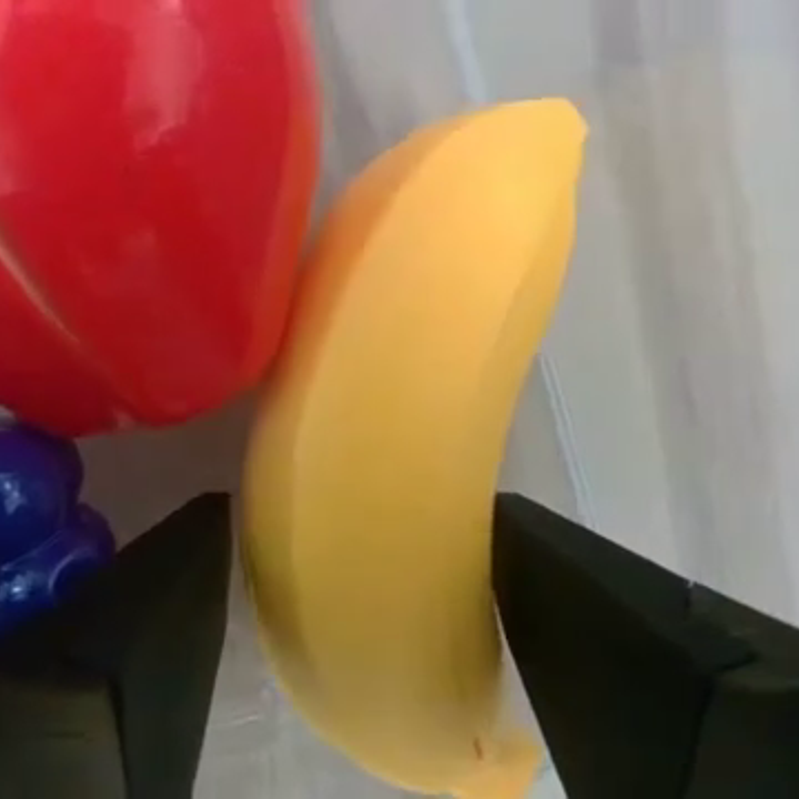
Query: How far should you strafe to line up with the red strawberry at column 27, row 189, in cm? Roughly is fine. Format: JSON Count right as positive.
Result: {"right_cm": -3}
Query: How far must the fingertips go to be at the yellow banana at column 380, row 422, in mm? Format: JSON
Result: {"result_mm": 29}
